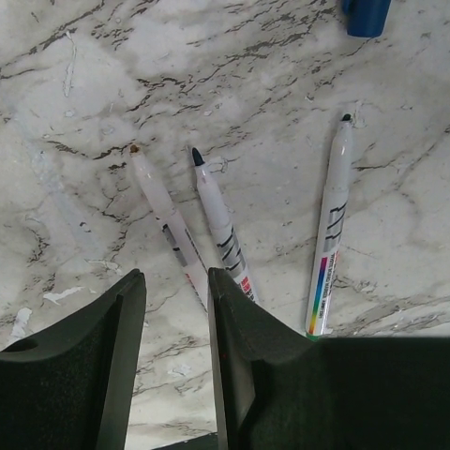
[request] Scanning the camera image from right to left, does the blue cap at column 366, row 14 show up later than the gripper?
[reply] no
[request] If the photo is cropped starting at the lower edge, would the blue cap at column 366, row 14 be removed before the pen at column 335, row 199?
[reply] no
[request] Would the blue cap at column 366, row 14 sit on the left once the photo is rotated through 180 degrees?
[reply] yes
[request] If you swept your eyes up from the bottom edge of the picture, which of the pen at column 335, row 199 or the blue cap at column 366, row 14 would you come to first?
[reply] the pen
